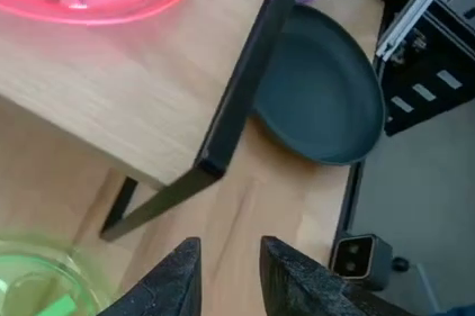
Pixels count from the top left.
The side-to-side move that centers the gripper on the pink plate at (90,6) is 0.06 m to the left.
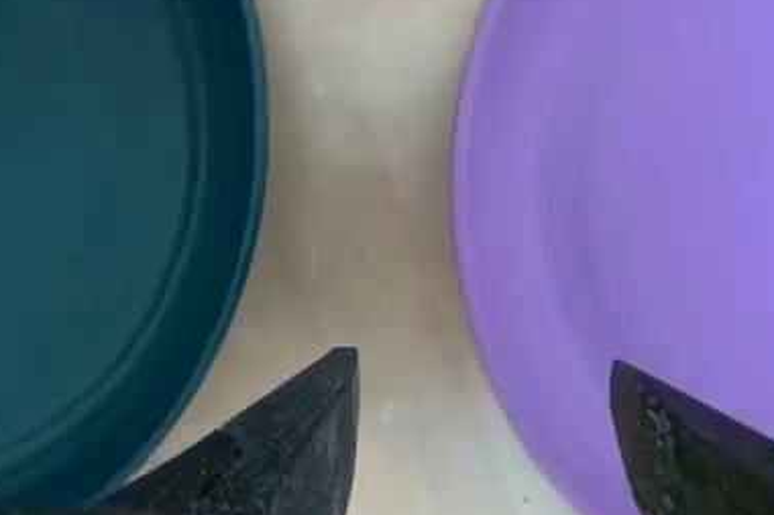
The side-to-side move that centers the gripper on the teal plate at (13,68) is 0.09 m to the left.
